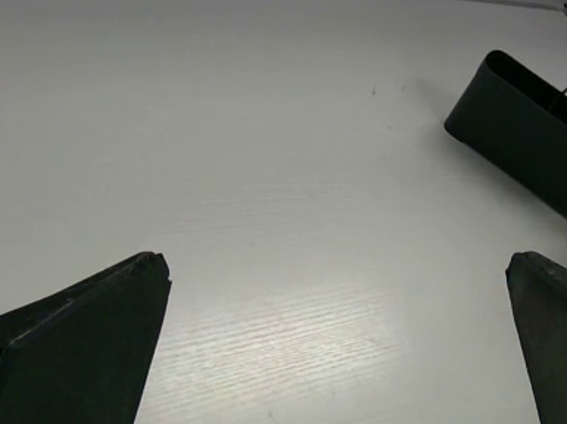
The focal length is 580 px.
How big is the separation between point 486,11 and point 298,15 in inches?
13.03

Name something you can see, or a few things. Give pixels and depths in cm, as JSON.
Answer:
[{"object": "tray", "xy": [539, 140], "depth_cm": 57.4}]

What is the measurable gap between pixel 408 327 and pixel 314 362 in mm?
93

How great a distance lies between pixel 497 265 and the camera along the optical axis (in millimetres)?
550

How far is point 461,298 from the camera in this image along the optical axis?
0.515m

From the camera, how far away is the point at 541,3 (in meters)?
0.926

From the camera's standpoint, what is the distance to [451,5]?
0.813 m

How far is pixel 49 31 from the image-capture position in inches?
22.32

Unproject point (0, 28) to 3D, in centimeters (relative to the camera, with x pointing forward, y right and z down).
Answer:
(55.3, -25.4, -16.7)

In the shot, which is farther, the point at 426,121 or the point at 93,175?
the point at 426,121

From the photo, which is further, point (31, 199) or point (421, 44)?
point (421, 44)

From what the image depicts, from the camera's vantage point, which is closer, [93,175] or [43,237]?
[43,237]

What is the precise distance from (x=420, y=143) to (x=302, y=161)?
14.7 cm

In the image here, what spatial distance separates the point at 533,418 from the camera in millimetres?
463

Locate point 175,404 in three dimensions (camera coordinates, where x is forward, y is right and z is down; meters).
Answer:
(0.403, -0.071, 0.129)

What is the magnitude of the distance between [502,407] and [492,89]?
31.3 centimetres

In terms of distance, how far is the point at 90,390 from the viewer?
0.114 metres

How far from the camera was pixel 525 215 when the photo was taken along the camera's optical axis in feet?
1.973
